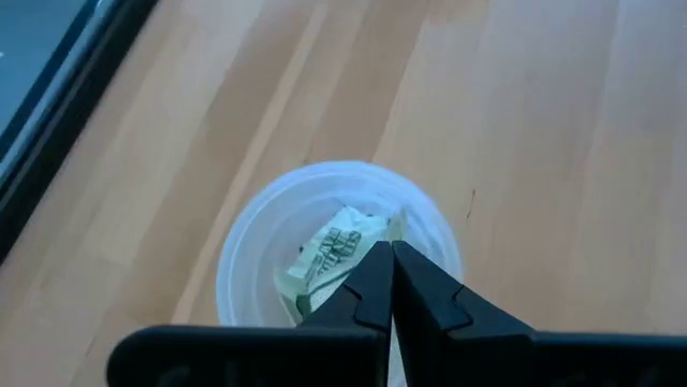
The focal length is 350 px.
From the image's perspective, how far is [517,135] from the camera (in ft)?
0.817

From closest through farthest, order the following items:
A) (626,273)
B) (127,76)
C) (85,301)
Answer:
1. (626,273)
2. (85,301)
3. (127,76)

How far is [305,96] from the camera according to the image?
0.275 meters

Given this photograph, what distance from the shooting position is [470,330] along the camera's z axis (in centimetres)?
5.7

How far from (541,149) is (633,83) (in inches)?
3.52

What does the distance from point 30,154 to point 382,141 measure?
0.272m

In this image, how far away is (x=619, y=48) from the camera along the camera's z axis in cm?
26.2

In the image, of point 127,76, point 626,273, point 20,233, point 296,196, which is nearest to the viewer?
point 296,196

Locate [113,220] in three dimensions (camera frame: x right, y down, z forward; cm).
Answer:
(-17.5, 1.8, 25.8)

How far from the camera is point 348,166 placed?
173 millimetres

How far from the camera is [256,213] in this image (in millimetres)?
165

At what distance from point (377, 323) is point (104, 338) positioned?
0.252 meters

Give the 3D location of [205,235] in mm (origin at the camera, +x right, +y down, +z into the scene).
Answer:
(-101, 28, 248)

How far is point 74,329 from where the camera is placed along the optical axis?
236 millimetres

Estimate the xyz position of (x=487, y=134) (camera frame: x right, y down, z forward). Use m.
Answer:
(0.102, -0.045, 0.251)

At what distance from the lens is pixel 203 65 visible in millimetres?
294

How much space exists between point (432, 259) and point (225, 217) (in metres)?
0.158

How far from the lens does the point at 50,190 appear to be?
10.67 inches

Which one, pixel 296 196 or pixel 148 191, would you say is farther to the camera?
pixel 148 191

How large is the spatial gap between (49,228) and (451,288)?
31.1 cm

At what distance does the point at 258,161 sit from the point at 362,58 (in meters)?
0.118
